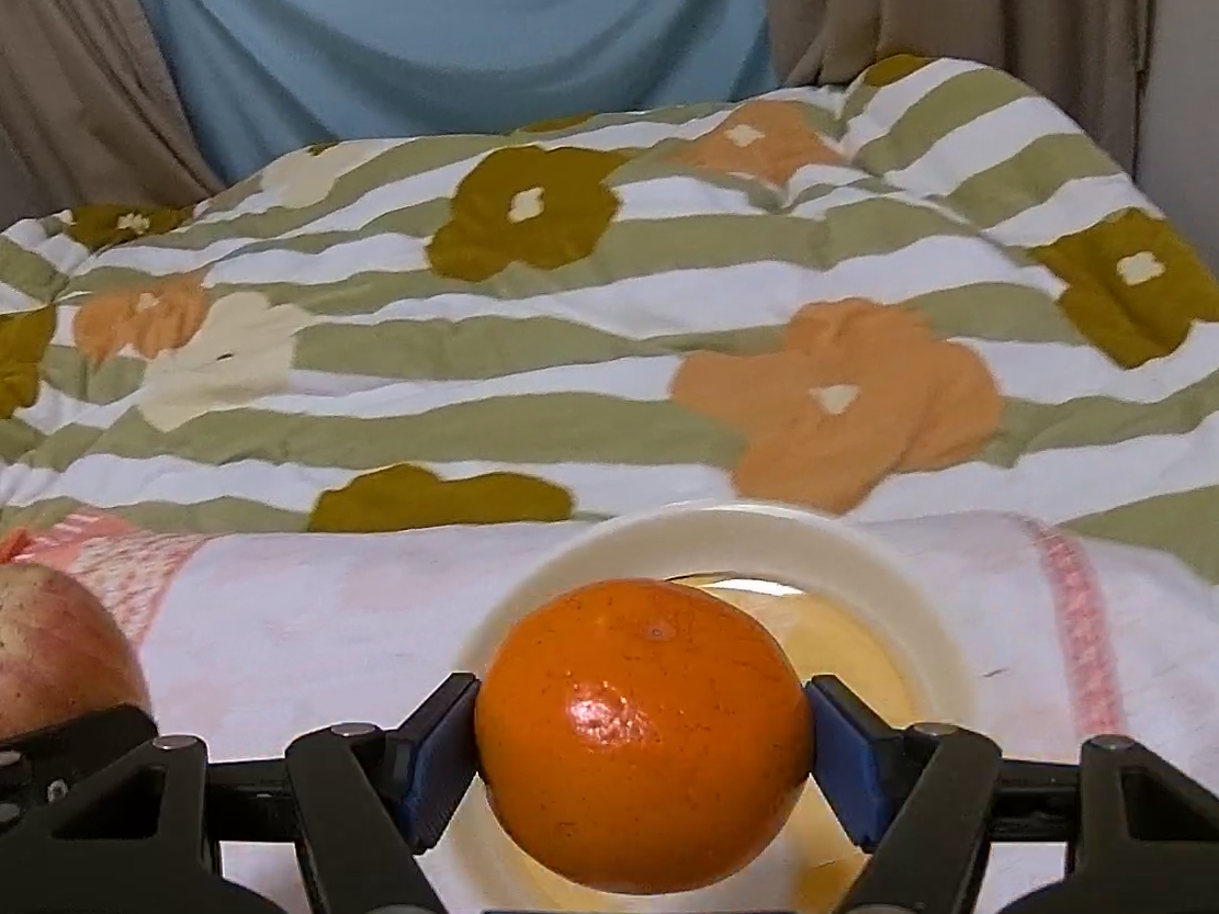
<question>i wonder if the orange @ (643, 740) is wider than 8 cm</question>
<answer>No</answer>
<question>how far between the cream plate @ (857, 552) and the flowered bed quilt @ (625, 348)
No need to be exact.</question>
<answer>49 cm</answer>
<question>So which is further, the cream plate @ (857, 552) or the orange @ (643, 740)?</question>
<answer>The cream plate</answer>
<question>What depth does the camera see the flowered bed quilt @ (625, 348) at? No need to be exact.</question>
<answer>76 cm</answer>
